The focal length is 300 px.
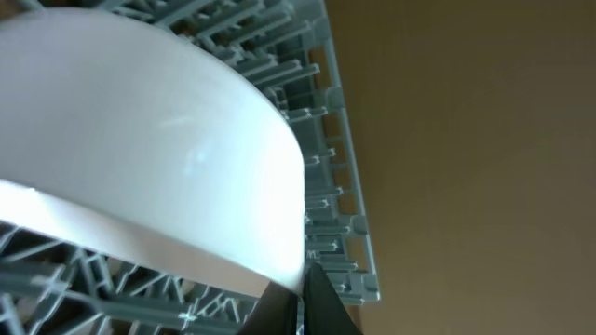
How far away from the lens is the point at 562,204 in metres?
0.44

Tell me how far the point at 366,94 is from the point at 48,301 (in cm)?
51.3

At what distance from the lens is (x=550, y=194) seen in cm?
44.6

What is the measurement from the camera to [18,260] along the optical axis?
0.559ft

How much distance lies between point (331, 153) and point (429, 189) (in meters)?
0.22

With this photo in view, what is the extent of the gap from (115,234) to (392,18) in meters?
0.53

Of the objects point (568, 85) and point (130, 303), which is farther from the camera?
point (568, 85)

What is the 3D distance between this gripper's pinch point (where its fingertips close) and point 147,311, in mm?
142

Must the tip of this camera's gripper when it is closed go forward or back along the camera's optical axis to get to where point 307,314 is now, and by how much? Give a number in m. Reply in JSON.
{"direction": "back", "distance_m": 0.030}

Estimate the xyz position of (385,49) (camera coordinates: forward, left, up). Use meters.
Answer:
(0.524, -0.156, 0.203)

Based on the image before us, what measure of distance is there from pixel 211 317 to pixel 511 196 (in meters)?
0.47

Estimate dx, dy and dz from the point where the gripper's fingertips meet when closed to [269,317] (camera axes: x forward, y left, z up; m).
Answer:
(-0.035, 0.005, 0.005)

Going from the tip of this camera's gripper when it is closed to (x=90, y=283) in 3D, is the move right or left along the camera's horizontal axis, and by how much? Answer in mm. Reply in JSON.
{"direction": "left", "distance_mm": 136}

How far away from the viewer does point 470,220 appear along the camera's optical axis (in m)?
0.51

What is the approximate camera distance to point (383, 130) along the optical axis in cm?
55.0

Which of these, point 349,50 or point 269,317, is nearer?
point 269,317

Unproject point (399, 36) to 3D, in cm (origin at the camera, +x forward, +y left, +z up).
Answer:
(51.0, -17.6, 22.0)

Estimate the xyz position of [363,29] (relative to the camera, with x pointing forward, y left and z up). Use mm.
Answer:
(536, -122, 244)

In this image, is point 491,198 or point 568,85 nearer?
point 568,85

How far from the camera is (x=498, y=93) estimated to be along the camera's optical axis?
17.91 inches

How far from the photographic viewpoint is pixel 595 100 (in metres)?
0.40

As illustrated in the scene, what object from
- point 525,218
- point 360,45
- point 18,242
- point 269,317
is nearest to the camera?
point 269,317

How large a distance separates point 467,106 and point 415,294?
0.36 metres

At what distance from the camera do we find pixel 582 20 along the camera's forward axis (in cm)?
39.7

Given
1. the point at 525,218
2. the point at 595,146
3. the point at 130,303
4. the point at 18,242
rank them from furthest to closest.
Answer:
1. the point at 525,218
2. the point at 595,146
3. the point at 130,303
4. the point at 18,242

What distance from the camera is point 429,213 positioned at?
53.7 centimetres
